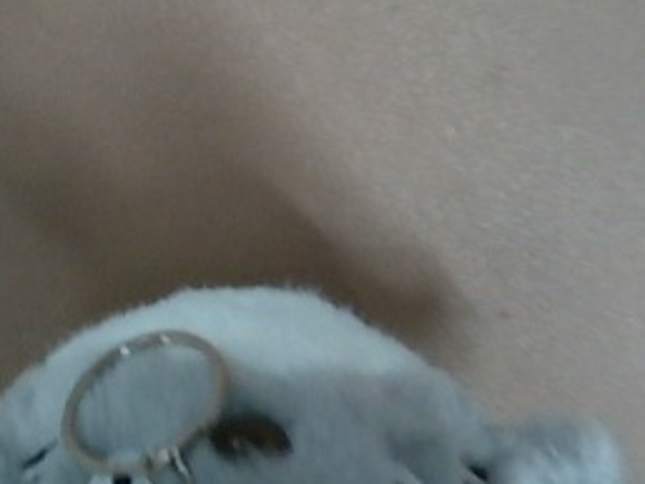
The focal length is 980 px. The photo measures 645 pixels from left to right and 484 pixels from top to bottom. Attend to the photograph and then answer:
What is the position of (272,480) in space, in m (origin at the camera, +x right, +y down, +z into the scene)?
(-0.007, 0.033, 0.134)

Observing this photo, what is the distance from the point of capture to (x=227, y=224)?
7.23 inches

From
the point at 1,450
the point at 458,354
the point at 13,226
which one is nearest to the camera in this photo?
the point at 1,450

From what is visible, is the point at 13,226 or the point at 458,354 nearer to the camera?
the point at 13,226

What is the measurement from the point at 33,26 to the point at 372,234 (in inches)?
2.90

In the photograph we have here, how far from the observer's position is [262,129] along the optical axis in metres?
0.178

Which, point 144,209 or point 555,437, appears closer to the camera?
point 555,437

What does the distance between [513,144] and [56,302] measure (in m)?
0.092

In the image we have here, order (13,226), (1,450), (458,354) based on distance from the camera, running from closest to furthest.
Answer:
(1,450)
(13,226)
(458,354)

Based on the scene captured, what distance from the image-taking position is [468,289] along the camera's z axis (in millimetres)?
197

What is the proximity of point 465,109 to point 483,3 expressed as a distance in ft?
0.064

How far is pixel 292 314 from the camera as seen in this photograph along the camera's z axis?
0.502 ft

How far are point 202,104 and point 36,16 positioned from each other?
33mm

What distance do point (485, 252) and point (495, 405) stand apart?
35mm

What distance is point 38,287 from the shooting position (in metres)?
0.182

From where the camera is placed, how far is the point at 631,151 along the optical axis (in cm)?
19.2

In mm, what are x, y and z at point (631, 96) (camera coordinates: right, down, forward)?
(58, -28, 188)

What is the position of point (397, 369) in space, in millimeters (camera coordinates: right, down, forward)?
(11, 20, 151)

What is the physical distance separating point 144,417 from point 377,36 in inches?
3.18

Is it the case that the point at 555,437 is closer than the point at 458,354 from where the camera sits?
Yes

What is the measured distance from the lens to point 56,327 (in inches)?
7.31

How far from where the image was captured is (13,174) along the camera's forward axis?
174 mm

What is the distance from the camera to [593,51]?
0.183 meters
